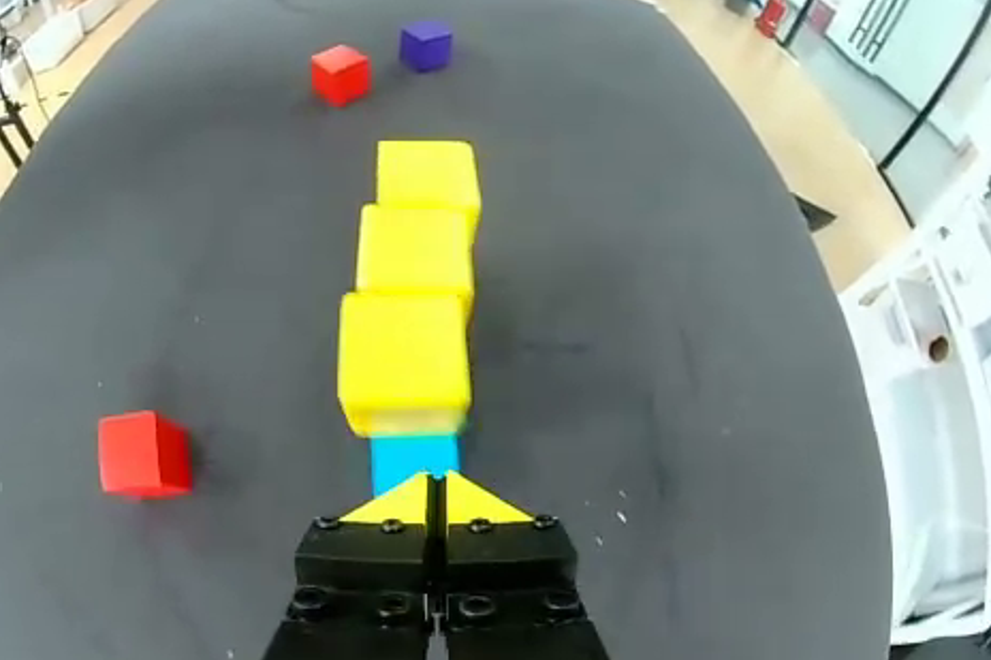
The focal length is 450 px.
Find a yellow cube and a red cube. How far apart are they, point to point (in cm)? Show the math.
Yellow cube: pixel (404, 344), depth ~ 11.2 cm
Red cube: pixel (144, 447), depth ~ 13.8 cm
Difference in the image plane ~ 11.5 cm
Depth difference = 13.8 - 11.2 = 2.6 cm
Straight-line distance = sqrt(difference in the image plane**2 + depth difference**2) = sqrt(11.5**2 + 2.6**2) = 11.8 cm
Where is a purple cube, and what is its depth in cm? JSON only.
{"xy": [428, 39], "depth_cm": 29.2}
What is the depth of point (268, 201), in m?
0.234
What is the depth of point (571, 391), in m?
0.198
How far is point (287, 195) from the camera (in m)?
0.237
